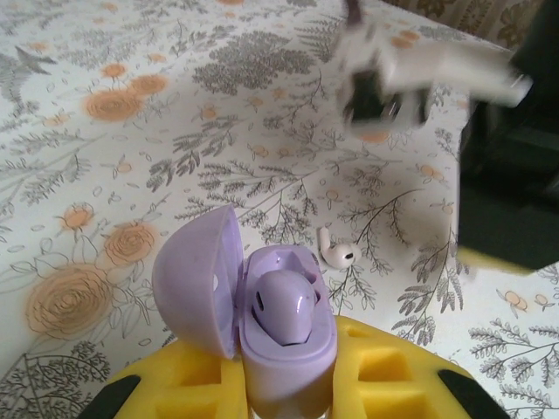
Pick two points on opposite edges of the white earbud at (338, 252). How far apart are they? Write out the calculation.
Actual size ≈ 2.7 cm
Edges: (318, 241), (354, 262)
Size in the image = sqrt((354 - 318)^2 + (262 - 241)^2) = 42 px
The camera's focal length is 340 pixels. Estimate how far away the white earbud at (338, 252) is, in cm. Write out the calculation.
Depth = focal length * actual size / size in the image = 340 * 2.7 / 42 = 21.9 cm
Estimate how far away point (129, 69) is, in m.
0.318
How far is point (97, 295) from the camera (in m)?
0.177
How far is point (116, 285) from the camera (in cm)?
18.2
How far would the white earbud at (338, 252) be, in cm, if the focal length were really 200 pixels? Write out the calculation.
Depth = focal length * actual size / size in the image = 200 * 2.7 / 42 = 12.9 cm
